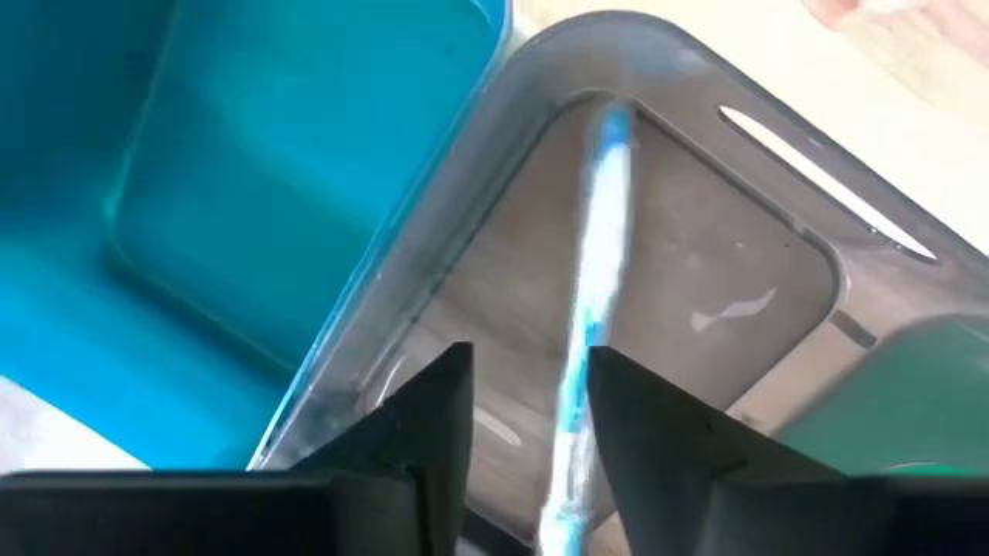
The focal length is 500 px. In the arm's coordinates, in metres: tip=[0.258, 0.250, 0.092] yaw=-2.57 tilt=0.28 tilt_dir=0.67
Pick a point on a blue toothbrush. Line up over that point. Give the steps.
Blue toothbrush: pixel (595, 271)
Going straight down, the gripper lands at: (589, 259)
Offset right in the image ≈ 0.003 m
Offset up in the image ≈ -0.004 m
Image right, in the arm's axes = (cos(yaw), sin(yaw)) = (cos(-2.57), sin(-2.57)) = (-0.841, -0.541)
Image up, in the arm's axes = (-sin(yaw), cos(yaw)) = (0.541, -0.841)
Move = offset right * image right + offset up * image up = 0.003 * (-0.841, -0.541) + (-0.004) * (0.541, -0.841) = (-0.005, 0.002) m
Target = tip + move = (0.258, 0.250) + (-0.005, 0.002) = (0.253, 0.252) m
Distance to move = sqrt((-0.005)^2 + 0.002^2) = 0.005 m
Lined up to begin with (within 0.02 m)? 0.005 < 0.02, so yes
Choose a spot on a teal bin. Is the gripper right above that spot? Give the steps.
Teal bin: pixel (265, 155)
Going straight down, the gripper lands at: (589, 259)
Offset right in the image ≈ -0.123 m
Offset up in the image ≈ 0.034 m
Image right, in the arm's axes = (cos(yaw), sin(yaw)) = (cos(-2.57), sin(-2.57)) = (-0.841, -0.541)
Image up, in the arm's axes = (-sin(yaw), cos(yaw)) = (0.541, -0.841)
Move = offset right * image right + offset up * image up = -0.123 * (-0.841, -0.541) + 0.034 * (0.541, -0.841) = (0.122, 0.038) m
Target = tip + move = (0.258, 0.250) + (0.122, 0.038) = (0.380, 0.288) m
Distance to move = sqrt(0.122^2 + 0.038^2) = 0.128 m
Lined up (within 0.02 m)? 0.128 >= 0.02, so no
